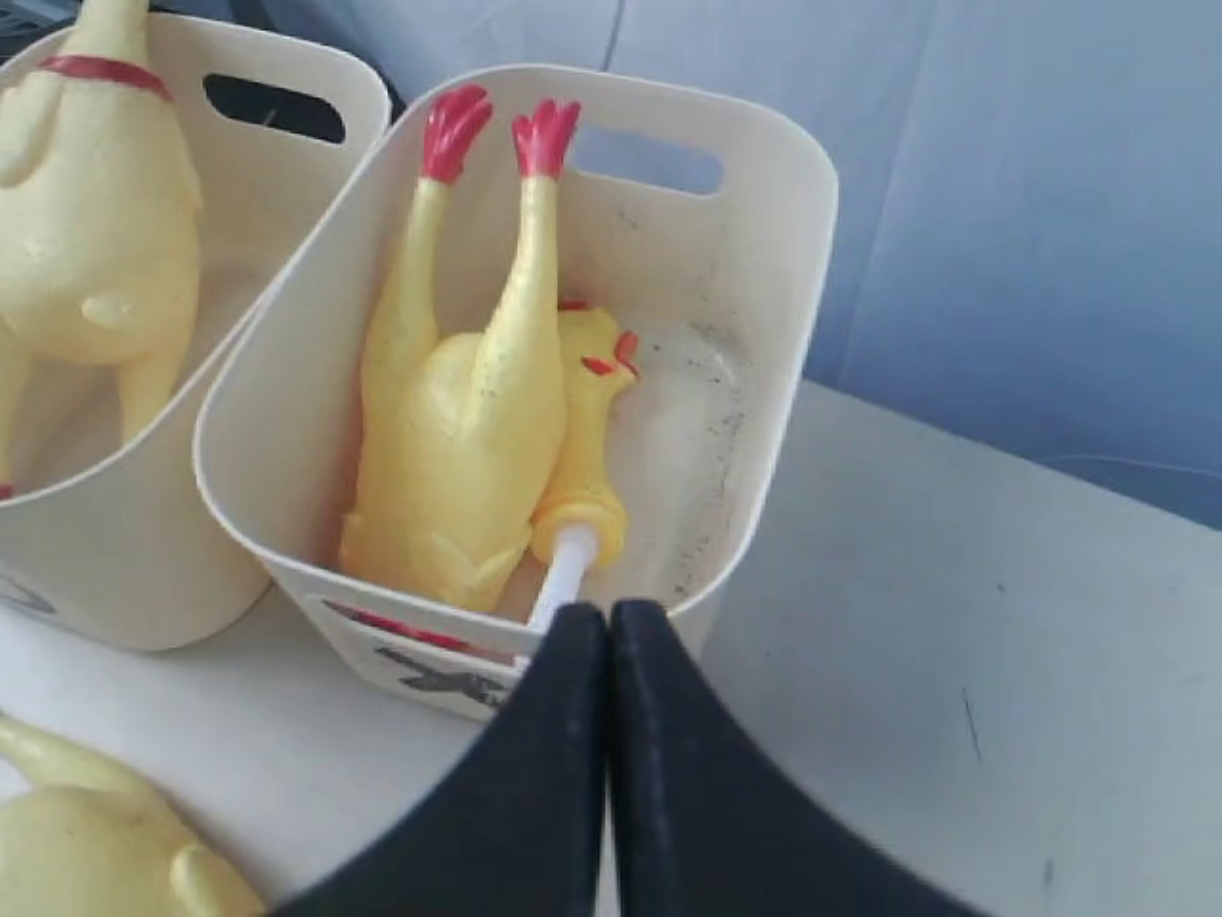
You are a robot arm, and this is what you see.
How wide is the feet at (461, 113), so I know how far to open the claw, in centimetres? Approx. 2.0 centimetres
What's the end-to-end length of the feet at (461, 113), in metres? Approx. 0.041 metres
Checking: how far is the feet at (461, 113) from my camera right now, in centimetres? Approx. 37.5 centimetres
